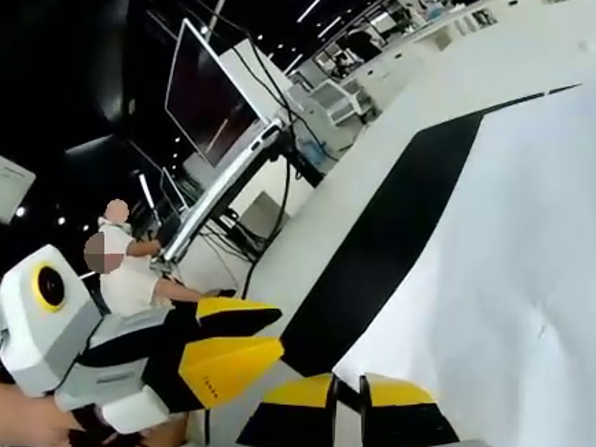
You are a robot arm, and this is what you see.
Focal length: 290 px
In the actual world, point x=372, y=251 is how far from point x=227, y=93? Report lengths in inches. Roughly 14 inches in a straight line.
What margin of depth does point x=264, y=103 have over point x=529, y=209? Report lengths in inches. Around 155 inches deeper.
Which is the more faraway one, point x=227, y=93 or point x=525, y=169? I'd go with point x=227, y=93.
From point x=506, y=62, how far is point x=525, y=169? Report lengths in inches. About 13 inches.
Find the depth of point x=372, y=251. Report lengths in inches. About 9 inches from the camera.
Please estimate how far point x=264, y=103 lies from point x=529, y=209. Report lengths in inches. Straight line: 172 inches.
